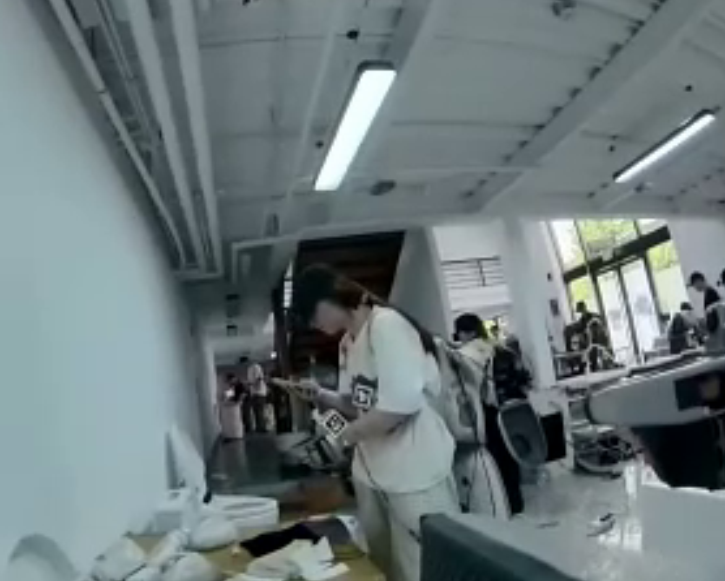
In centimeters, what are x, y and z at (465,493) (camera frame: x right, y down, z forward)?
(37.7, 65.5, 128.3)

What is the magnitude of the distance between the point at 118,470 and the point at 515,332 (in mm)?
4514

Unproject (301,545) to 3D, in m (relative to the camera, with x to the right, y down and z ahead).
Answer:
(-0.139, 0.780, 1.073)

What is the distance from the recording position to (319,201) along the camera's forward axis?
388.4cm

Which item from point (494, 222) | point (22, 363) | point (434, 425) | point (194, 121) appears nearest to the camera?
point (22, 363)

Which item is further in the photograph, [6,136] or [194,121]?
[194,121]

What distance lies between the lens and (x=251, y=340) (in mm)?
4382

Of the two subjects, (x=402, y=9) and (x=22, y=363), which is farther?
(x=402, y=9)

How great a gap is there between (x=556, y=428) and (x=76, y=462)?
4030 millimetres

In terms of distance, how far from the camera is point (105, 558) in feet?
2.559

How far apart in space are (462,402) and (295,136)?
2234 mm

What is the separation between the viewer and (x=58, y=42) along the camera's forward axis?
1.122 metres

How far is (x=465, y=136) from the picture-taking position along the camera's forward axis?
344.9 centimetres

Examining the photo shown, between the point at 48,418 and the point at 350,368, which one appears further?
the point at 350,368

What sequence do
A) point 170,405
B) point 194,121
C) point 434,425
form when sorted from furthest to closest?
point 170,405 > point 194,121 > point 434,425

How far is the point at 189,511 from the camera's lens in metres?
1.478

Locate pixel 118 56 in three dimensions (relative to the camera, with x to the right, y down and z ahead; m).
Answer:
(-0.938, -1.058, 1.362)

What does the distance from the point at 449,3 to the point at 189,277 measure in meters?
3.312

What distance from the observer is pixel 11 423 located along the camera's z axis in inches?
22.82

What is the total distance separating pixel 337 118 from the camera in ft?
7.484

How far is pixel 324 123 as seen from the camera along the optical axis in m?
2.796

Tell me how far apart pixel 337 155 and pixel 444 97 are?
0.939 metres

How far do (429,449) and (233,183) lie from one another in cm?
271.5
